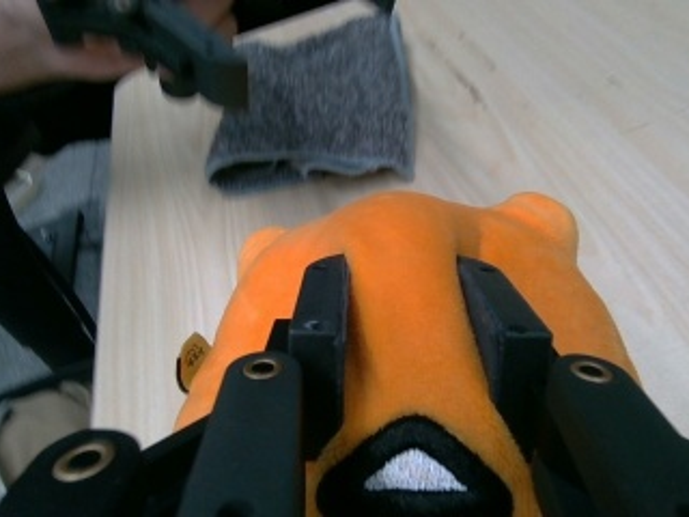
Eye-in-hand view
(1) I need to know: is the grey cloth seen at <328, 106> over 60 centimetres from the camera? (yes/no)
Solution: no
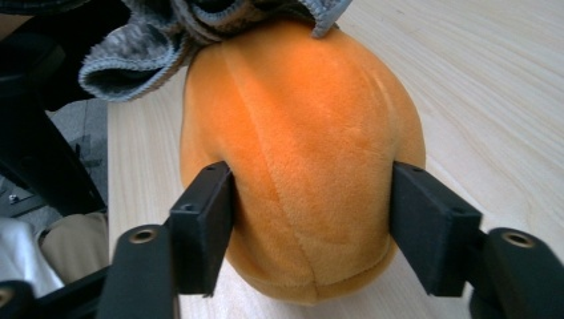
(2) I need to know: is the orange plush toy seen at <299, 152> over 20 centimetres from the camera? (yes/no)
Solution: no
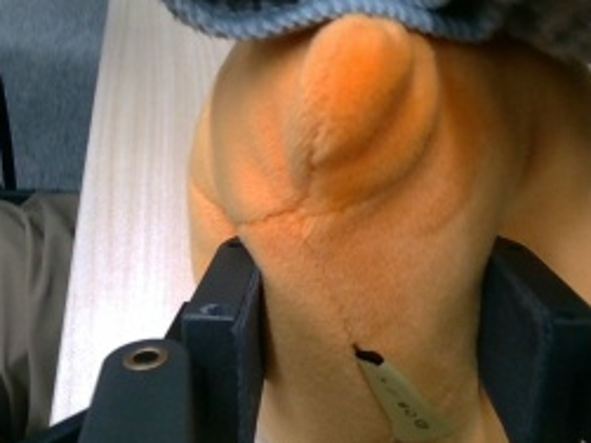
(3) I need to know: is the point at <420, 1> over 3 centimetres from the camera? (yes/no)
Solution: yes
